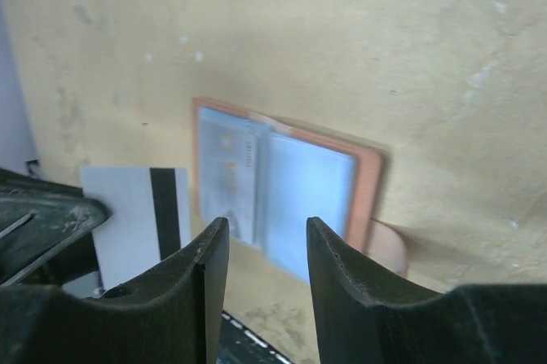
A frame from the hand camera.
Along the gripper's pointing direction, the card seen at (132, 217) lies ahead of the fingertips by 2.4 centimeters.
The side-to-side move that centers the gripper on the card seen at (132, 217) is 7.3 centimeters to the left.
